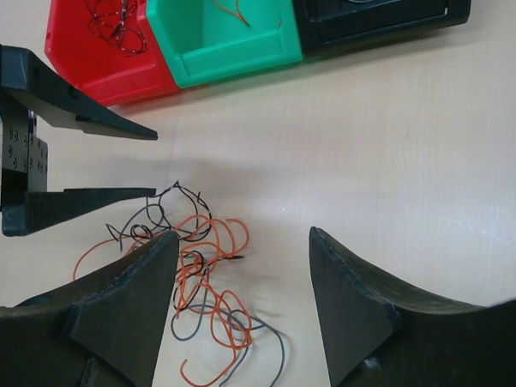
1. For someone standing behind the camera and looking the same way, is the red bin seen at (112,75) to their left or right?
left
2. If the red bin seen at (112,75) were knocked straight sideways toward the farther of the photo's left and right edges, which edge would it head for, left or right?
right
